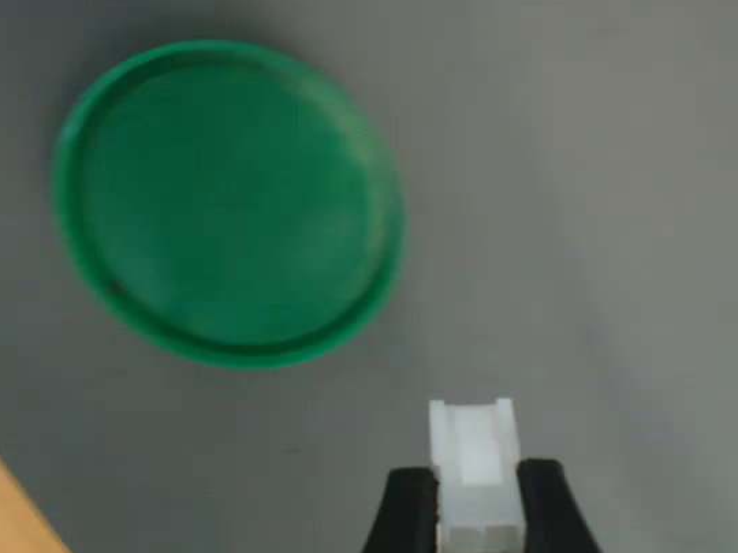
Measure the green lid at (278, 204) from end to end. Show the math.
Actual size ≈ 8.9 cm
Edges: (55, 204), (402, 204)
Apparent size = 402 − 55 = 347 px
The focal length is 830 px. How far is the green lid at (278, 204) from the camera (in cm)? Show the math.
Depth = focal length × actual size / apparent size = 830 × 8.9 / 347 = 21.3 cm
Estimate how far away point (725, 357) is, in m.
0.242
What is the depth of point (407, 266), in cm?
22.9
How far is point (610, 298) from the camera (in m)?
0.234
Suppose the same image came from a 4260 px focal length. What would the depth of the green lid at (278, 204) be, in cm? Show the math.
Depth = focal length × actual size / apparent size = 4260 × 8.9 / 347 = 109.3 cm
